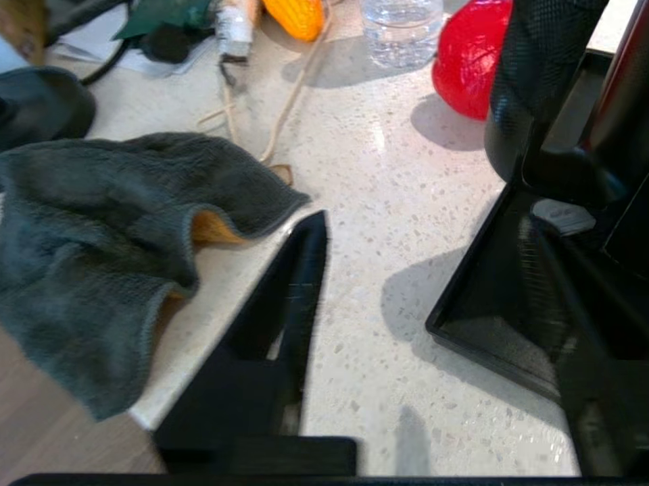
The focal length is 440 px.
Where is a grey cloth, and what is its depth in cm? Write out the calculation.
Location: (103, 223)
Opposite edges: (14, 338), (191, 132)
Span in pixels = √((191 − 14)² + (338 − 132)²) = 272 px
Physical span ≈ 16.1 cm
Depth = focal length × physical span ÷ span in pixels = 440 × 16.1 ÷ 272 = 26.0 cm
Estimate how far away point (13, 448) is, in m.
1.021
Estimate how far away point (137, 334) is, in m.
0.219
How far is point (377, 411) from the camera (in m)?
0.209
